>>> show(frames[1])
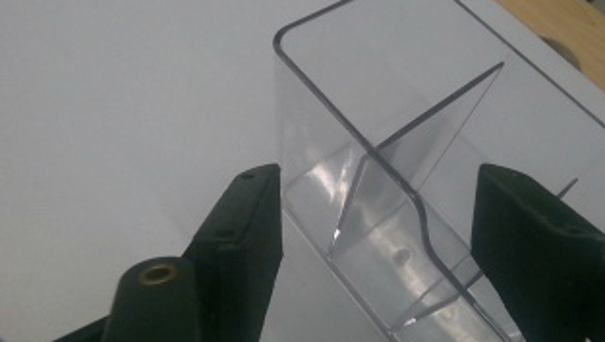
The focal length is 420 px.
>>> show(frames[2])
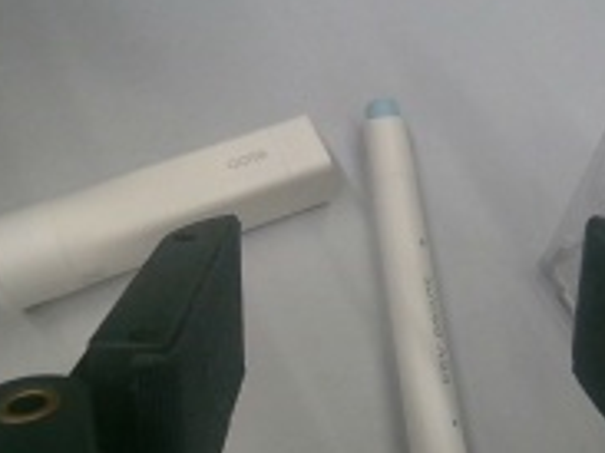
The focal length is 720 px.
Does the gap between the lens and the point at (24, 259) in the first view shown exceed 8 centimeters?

Yes

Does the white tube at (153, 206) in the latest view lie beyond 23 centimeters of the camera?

No

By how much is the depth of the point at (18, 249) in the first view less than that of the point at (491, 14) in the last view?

5.5 centimeters

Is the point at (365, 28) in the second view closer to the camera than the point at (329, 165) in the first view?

No

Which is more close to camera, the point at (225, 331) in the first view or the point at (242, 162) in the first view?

The point at (225, 331) in the first view

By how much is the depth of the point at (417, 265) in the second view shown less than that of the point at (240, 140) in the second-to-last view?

3.6 centimeters

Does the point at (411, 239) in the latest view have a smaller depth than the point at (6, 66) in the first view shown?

Yes

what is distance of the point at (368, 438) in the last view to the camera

17.2 centimeters

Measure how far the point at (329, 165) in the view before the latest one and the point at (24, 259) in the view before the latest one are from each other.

14.1 centimeters

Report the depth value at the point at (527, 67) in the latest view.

22.9 centimeters

